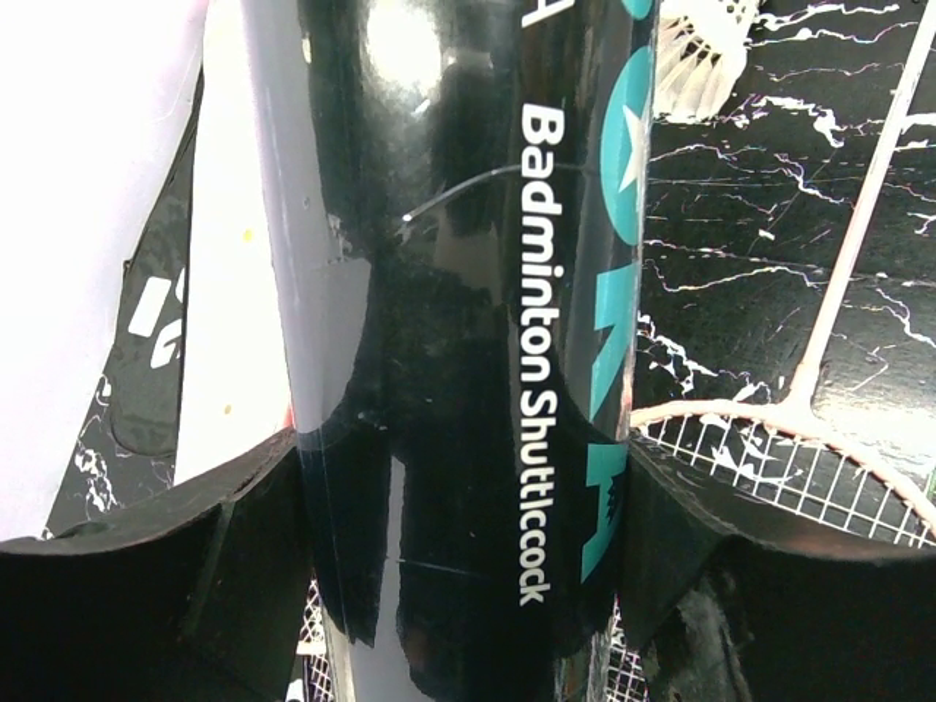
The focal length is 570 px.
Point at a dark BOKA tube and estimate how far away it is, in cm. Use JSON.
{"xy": [454, 145], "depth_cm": 7.5}
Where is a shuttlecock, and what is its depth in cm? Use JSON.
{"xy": [704, 32], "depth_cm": 27.5}
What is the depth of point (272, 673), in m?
0.109
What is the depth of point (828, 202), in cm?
27.9
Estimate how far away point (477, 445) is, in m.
0.087
